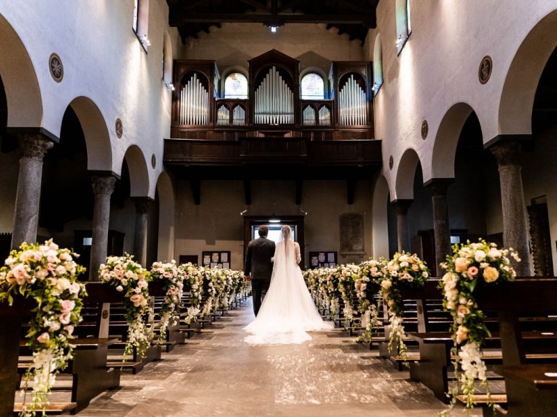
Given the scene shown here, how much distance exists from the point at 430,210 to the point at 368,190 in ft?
9.45

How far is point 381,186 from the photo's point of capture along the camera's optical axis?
59.4ft

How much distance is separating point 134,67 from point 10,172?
6.30m

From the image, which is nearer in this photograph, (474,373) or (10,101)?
(474,373)

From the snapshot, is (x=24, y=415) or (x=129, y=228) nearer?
(x=24, y=415)

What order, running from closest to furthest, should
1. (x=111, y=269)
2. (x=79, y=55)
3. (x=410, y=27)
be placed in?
(x=111, y=269)
(x=79, y=55)
(x=410, y=27)

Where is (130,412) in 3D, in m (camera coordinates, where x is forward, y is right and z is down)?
(3.46, -1.16, 1.61)

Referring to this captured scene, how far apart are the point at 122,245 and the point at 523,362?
18274 millimetres

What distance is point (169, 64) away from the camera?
17.5 metres

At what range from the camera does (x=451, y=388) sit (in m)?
3.91

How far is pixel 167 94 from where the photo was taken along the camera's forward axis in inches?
676

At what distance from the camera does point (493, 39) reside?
8.05 m

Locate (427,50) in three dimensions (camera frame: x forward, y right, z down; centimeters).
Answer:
(1156, 398, -424)

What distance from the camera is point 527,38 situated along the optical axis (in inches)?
275

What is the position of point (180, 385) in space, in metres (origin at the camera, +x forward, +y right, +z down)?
(4.23, -0.94, 1.71)

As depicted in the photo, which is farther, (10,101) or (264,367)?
(10,101)

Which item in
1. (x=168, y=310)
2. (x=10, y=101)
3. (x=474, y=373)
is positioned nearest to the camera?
(x=474, y=373)

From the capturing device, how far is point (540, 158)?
595 inches

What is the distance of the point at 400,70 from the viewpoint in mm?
13911

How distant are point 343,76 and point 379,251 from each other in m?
7.49

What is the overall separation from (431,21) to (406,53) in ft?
7.01

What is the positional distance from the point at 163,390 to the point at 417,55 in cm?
1137

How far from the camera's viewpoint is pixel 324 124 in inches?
703
